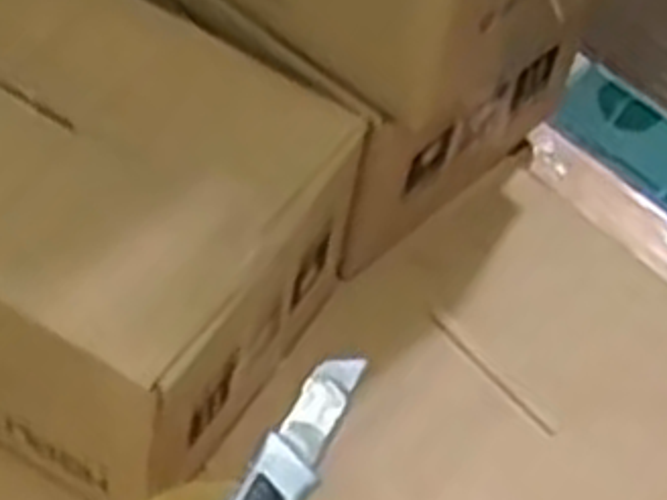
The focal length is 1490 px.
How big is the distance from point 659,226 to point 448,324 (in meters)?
0.157

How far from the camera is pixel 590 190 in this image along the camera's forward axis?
82.0cm

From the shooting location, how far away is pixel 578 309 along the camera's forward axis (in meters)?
0.751

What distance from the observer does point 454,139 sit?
73.5 centimetres

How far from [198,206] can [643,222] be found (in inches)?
11.82

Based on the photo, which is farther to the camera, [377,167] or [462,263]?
[462,263]

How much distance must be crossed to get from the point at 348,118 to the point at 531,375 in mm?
160

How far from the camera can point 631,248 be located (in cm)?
79.7

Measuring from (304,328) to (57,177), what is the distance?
16.1 centimetres

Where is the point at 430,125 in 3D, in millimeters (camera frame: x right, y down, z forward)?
(42, -55, 655)

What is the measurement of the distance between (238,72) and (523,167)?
211 mm

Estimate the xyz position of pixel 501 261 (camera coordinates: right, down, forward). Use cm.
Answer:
(8.5, 0.6, 76.1)

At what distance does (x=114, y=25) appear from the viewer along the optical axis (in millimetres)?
661

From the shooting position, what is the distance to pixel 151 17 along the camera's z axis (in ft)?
2.192

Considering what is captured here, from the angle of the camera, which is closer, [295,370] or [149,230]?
[149,230]

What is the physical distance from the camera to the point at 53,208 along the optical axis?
609 mm

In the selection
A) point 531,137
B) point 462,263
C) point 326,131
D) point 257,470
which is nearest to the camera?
point 257,470

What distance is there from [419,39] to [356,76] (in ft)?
0.162

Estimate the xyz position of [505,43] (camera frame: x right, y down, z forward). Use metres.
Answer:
(0.084, -0.101, 0.733)

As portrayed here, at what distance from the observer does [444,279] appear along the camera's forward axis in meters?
0.747

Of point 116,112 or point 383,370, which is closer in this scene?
point 116,112

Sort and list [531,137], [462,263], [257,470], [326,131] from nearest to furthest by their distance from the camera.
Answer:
[257,470] < [326,131] < [462,263] < [531,137]

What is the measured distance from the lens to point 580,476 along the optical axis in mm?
693
